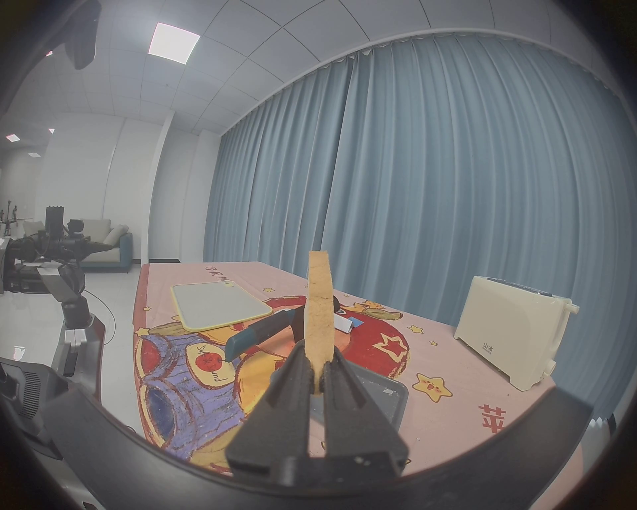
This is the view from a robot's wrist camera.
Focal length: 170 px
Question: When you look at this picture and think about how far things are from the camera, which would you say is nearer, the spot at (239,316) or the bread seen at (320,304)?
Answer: The bread seen at (320,304).

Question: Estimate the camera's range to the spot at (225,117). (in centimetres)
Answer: 234.2 cm.

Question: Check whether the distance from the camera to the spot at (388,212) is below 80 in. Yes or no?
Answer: Yes.

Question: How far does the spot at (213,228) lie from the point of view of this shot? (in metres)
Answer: 2.788 m.

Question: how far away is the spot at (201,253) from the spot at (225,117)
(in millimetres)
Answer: 2659 mm.

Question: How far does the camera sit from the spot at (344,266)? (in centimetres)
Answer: 115.2 cm.

